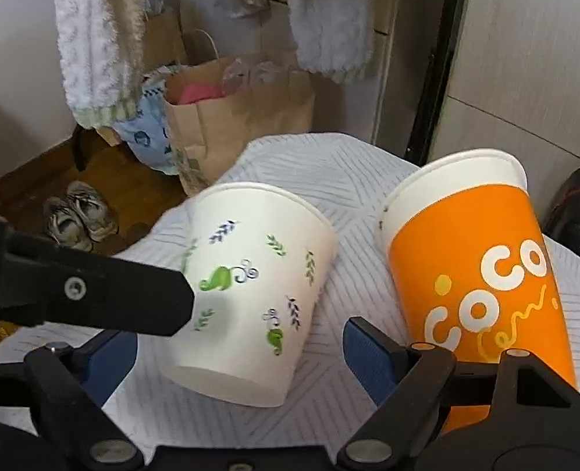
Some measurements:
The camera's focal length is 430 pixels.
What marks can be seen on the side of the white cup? It has scattered green blotches and small dark marks.
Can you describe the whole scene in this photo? Two upside-down cups, one white and one orange, stand on a pale surface with black gripper parts in front of them. Behind them are a brown paper bag, a blue and white patterned bag, and a pair of shoes on a wooden floor. Some fluffy pale fabric hangs at the top of the view.
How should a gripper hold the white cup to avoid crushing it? Grip its sides gently.
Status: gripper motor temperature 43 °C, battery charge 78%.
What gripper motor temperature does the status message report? 43 °C
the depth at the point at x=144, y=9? 65.9cm.
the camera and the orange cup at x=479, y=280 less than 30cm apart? Yes.
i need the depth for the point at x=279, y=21 101.5cm.
